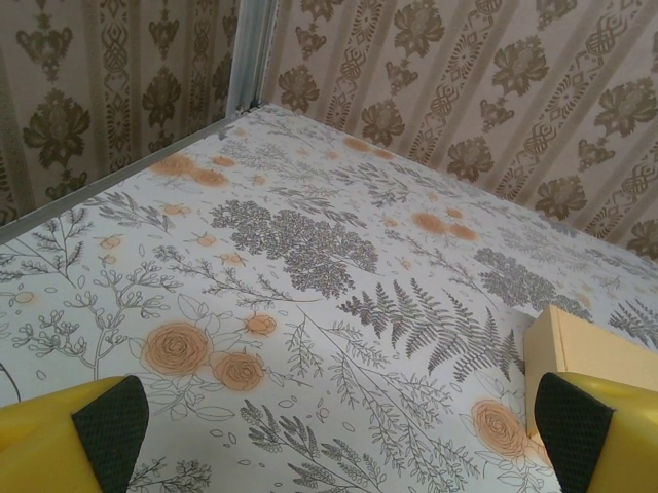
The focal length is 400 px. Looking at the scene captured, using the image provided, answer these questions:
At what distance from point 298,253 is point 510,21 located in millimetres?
406

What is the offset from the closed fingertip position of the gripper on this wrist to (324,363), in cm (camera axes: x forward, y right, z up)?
(17.4, -0.7, -4.3)

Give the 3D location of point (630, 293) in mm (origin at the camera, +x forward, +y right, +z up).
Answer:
(462, 348, -54)

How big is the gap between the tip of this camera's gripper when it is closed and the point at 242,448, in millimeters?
146

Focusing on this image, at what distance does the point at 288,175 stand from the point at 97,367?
0.283m

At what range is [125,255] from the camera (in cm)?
29.1

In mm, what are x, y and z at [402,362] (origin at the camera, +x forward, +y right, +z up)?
(287, 50, -82)

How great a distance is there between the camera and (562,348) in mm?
284

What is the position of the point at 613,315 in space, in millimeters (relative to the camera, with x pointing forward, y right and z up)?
(414, 293, -72)

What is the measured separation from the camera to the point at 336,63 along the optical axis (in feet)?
1.910

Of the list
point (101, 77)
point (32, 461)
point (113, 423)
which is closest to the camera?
point (32, 461)

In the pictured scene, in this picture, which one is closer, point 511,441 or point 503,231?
point 511,441

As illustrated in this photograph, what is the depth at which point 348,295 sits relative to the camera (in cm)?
32.4

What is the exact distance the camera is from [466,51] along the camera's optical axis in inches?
20.59

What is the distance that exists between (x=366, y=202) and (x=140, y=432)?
0.377 meters

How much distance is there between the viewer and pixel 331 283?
0.330 meters

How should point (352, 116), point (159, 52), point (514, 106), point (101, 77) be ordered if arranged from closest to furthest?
point (101, 77)
point (159, 52)
point (514, 106)
point (352, 116)

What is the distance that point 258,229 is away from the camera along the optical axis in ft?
1.172

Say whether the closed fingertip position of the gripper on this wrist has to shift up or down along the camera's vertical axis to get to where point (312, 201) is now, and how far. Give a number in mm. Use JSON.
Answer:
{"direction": "up", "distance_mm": 81}

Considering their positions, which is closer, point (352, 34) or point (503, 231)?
point (503, 231)

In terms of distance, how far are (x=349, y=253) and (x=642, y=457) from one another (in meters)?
0.308

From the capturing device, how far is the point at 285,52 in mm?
598

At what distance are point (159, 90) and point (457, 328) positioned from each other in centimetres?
41.3

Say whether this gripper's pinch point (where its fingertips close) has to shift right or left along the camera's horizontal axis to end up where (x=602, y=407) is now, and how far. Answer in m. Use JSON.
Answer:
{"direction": "right", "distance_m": 0.047}

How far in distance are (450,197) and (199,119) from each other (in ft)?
1.200

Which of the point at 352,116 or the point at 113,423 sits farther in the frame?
the point at 352,116

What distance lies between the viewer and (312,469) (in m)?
0.212
